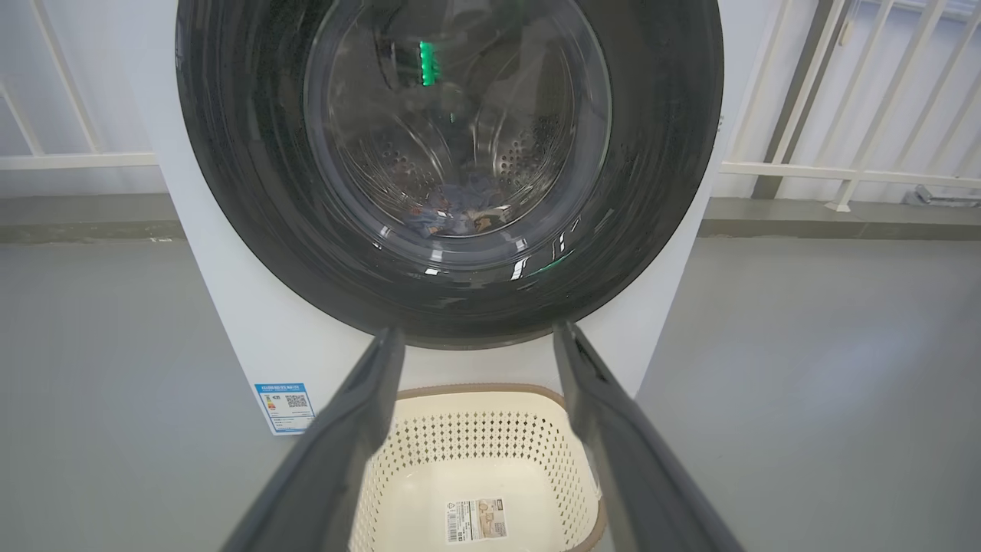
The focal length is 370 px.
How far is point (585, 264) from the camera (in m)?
0.410
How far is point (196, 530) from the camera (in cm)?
45.7
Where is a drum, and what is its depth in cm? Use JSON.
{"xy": [529, 153], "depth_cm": 41.0}
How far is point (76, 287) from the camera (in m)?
0.829
